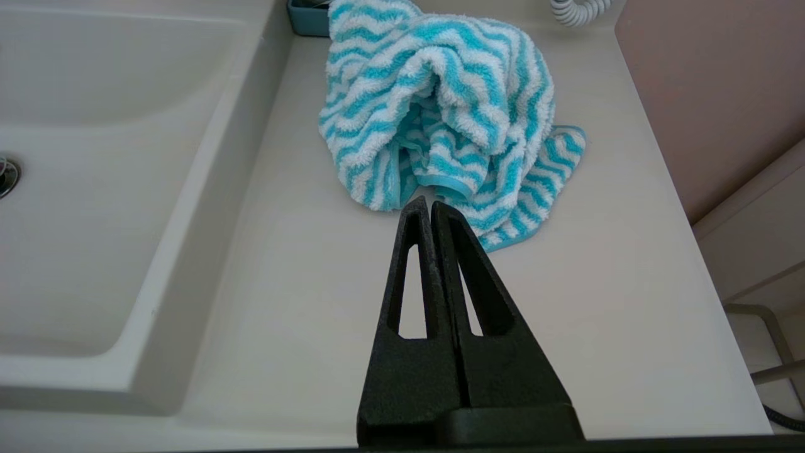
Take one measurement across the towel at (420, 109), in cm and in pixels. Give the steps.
Actual size ≈ 22.9 cm
Edge pixels: (326, 75), (575, 166)
Size in pixels = √((575 − 326)² + (166 − 75)²) = 265 px
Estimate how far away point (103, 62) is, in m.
0.401
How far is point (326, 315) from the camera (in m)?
0.294
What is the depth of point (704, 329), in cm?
29.0
